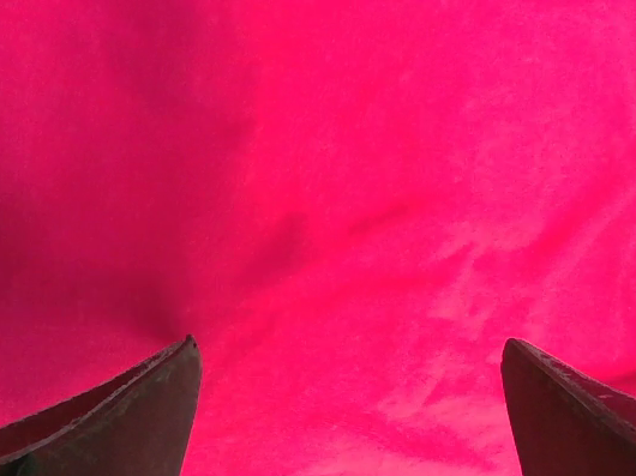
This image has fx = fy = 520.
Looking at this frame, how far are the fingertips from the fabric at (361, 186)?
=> around 63 mm
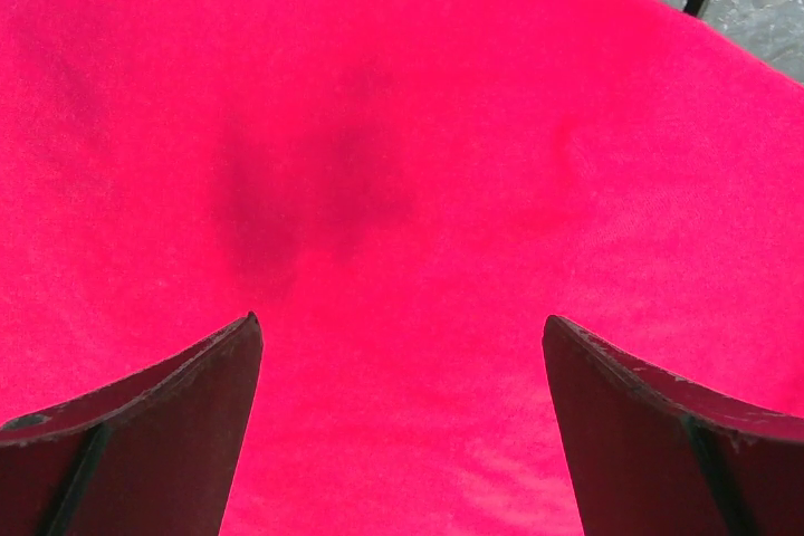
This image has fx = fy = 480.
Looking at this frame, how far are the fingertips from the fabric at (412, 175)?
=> around 80 mm
